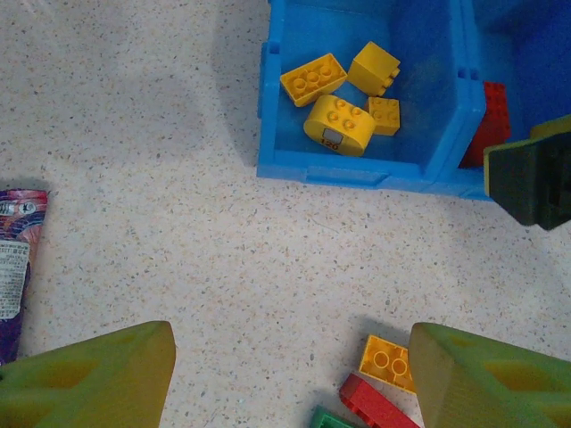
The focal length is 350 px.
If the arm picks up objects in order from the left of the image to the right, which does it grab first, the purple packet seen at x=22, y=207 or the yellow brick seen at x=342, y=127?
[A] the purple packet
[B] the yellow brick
A
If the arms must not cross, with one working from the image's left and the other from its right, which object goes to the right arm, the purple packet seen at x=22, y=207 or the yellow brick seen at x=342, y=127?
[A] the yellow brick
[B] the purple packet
A
